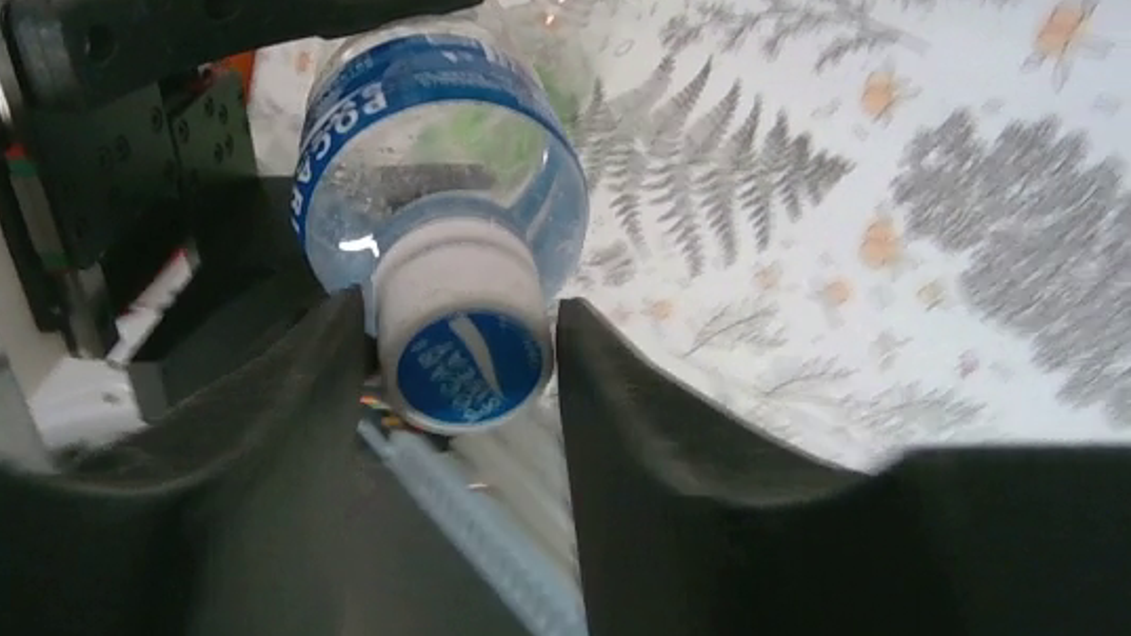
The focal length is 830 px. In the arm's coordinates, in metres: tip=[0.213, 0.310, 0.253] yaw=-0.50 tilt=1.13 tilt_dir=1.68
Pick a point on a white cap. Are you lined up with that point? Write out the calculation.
White cap: pixel (458, 300)
Spot straight below the gripper: (973, 242)
Offset right in the image ≈ 0.015 m (measured parallel to the ground, though from here the point appears left of the landing spot)
Offset up in the image ≈ 0.005 m (measured parallel to the ground, though from here the point appears below the landing spot)
Image right, in the arm's axes = (cos(yaw), sin(yaw)) = (cos(-0.50), sin(-0.50)) = (0.878, -0.479)
Image up, in the arm's axes = (-sin(yaw), cos(yaw)) = (0.479, 0.878)
Move = offset right × image right + offset up × image up = 0.015 × (0.878, -0.479) + 0.005 × (0.479, 0.878) = (0.016, -0.003) m
Goal = tip + move = (0.213, 0.310) + (0.016, -0.003) = (0.229, 0.307) m
Distance to move = √(0.016² + (-0.003)²) = 0.016 m
Lined up (within 0.02 m)? 0.016 < 0.02, so yes
